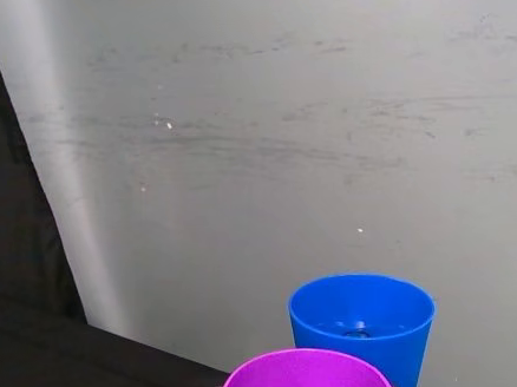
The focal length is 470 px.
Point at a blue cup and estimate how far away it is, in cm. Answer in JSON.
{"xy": [374, 319], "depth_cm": 22.7}
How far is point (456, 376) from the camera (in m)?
0.66
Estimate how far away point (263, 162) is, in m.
0.68
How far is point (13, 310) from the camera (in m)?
0.59
